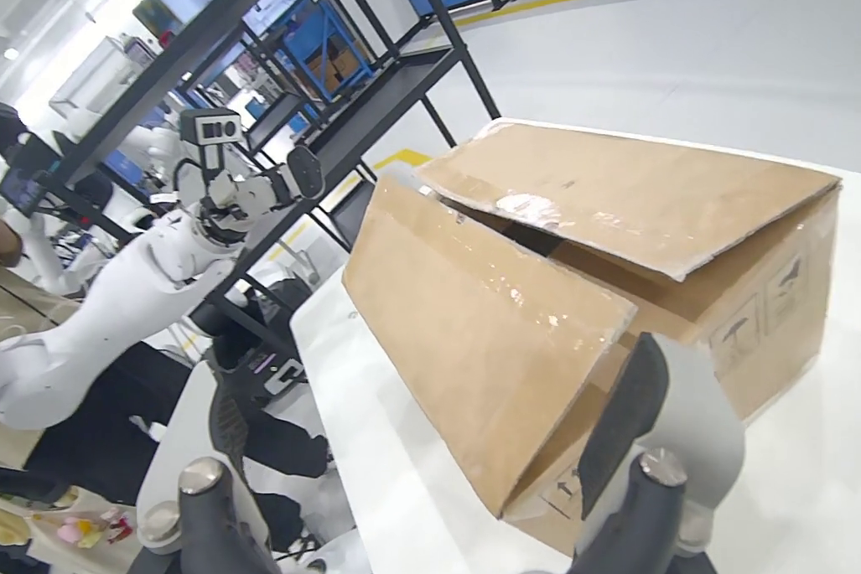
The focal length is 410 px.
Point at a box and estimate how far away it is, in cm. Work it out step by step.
Location: (509, 290)
Edges: (421, 406), (755, 158)
Size in the image = √((755 − 421)² + (406 − 158)²) = 416 px
True size ≈ 23.7 cm
Depth = focal length × true size ÷ size in the image = 410 × 23.7 ÷ 416 = 23.4 cm
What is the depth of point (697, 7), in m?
1.672
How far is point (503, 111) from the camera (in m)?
2.178
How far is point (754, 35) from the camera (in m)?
1.372
